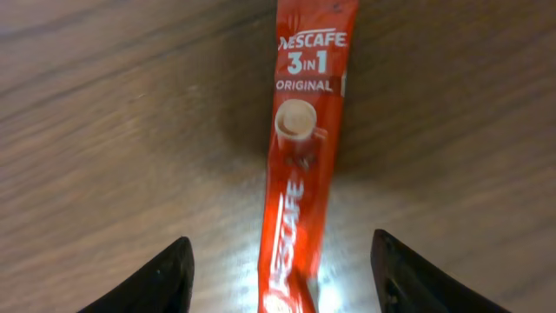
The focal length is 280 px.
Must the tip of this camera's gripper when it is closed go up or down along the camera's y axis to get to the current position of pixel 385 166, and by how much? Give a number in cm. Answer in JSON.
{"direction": "up", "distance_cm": 3.0}

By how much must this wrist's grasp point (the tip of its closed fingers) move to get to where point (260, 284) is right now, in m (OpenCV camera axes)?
(-0.006, 0.020, 0.025)

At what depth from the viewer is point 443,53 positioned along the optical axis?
115 millimetres

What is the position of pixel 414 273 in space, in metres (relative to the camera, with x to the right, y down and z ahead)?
(0.033, 0.028, 0.067)

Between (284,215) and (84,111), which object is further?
(84,111)

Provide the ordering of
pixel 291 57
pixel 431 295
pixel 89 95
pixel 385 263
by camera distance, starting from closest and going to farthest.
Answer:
pixel 431 295, pixel 385 263, pixel 291 57, pixel 89 95

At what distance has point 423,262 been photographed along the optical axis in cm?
7.1

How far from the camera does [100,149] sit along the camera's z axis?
0.446 ft

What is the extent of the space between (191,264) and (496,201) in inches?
5.01

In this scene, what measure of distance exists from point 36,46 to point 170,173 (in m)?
0.09

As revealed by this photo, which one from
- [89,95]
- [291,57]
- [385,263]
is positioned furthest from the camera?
[89,95]

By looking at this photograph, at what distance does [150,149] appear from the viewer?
13.3cm

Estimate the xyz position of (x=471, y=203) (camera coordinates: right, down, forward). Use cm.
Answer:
(8.5, 2.1, 12.1)

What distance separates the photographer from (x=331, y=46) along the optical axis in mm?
106

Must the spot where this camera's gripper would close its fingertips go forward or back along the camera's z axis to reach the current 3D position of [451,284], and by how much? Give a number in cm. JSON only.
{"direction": "back", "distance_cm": 3.4}

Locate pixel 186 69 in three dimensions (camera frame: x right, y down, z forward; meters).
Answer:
(-0.040, -0.039, 0.127)

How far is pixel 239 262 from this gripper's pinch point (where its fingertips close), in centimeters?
4.7

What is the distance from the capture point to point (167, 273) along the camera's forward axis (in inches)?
2.95

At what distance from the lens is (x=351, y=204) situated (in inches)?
4.97

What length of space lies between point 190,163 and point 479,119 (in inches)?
5.01

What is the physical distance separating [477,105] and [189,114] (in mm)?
124

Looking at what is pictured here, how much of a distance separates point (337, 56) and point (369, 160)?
0.05 meters

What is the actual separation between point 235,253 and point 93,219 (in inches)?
2.93

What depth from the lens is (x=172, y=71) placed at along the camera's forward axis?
0.13 meters

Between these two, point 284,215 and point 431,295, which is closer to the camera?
point 431,295

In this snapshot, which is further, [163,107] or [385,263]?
[163,107]

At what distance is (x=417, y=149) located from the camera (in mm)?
120
